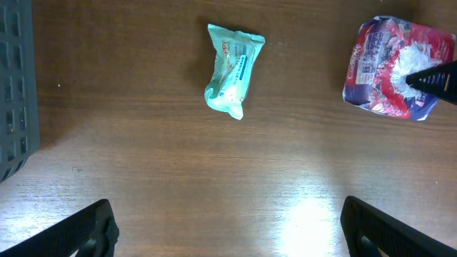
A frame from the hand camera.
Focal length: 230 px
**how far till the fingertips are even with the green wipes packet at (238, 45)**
roughly 26.0 cm

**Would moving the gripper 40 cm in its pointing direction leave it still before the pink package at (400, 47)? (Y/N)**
N

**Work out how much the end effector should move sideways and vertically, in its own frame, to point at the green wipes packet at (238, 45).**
1.3 cm to the right, 3.6 cm up

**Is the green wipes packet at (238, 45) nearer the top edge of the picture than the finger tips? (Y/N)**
Y

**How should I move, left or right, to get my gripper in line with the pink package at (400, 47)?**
right

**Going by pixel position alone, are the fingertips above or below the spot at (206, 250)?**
above

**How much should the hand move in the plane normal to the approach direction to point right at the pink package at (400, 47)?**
24.3 cm to the right, 3.3 cm up

